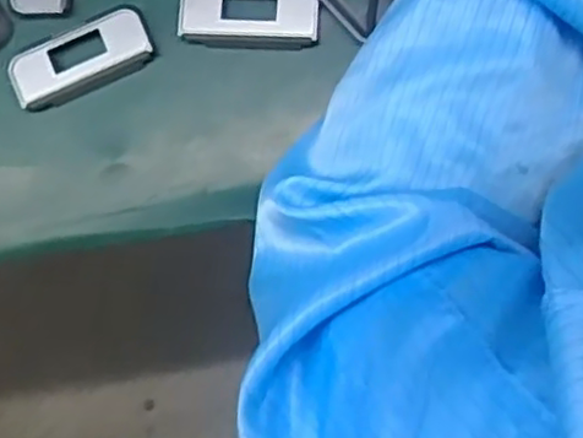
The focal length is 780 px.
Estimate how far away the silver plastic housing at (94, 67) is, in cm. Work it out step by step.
Edges: (13, 90), (146, 30)
Real size ≈ 8.0 cm
Apparent size = sqrt((146 - 13)^2 + (90 - 30)^2) = 146 px
Depth = focal length * real size / apparent size = 780 * 8.0 / 146 = 42.7 cm
